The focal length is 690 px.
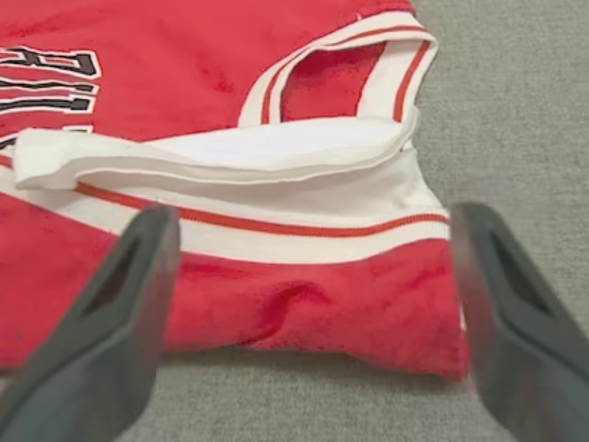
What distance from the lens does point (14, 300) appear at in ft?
0.710

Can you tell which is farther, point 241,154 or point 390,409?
point 241,154

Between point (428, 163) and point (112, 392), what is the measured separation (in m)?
0.196

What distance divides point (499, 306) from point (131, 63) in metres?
0.253

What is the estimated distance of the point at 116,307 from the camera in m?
0.087

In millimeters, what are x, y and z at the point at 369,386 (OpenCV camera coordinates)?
(22, 48, 205)

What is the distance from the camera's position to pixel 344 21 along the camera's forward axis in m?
0.309

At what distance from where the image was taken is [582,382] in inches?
3.04

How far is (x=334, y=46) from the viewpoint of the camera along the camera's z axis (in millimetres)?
291

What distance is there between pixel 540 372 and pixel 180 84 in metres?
0.239

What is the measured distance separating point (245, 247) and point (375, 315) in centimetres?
4.7

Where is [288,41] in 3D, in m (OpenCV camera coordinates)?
(-0.002, -0.080, 0.305)

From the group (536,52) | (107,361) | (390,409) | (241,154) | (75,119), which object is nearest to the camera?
(107,361)

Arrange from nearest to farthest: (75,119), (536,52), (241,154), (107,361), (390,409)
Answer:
1. (107,361)
2. (390,409)
3. (241,154)
4. (75,119)
5. (536,52)

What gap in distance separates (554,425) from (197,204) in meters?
0.157

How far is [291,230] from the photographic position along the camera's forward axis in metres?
0.218

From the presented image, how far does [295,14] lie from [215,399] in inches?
7.42

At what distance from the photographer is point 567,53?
0.301 metres

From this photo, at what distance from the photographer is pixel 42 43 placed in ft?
1.066

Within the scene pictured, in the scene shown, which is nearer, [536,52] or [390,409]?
[390,409]

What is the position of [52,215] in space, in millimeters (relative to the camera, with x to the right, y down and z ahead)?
(-79, -2, 225)

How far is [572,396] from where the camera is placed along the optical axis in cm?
7.6

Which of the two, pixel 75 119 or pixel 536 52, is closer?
pixel 75 119
